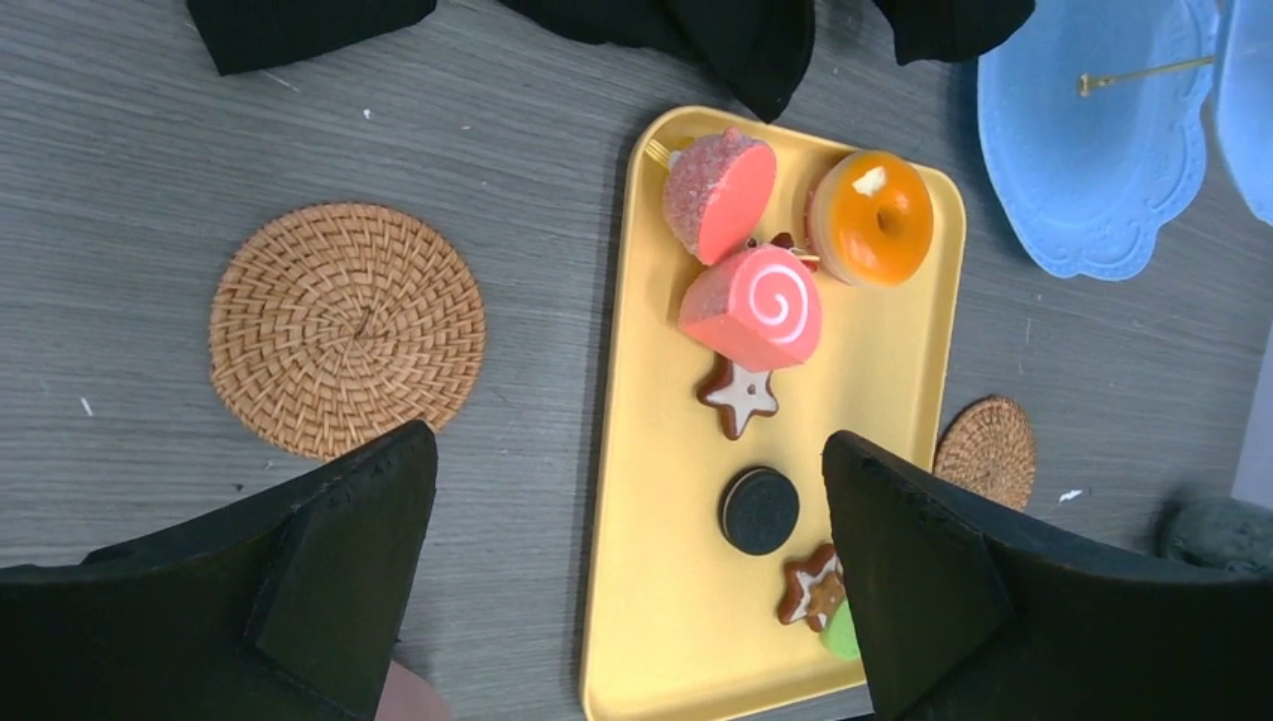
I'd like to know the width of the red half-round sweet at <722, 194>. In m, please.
0.053 m
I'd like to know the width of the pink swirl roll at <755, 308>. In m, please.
0.062 m
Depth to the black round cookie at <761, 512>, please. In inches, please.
13.3 in
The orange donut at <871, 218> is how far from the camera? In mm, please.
314 mm
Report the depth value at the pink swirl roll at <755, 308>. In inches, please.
11.0 in
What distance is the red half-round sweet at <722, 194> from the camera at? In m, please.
0.257 m
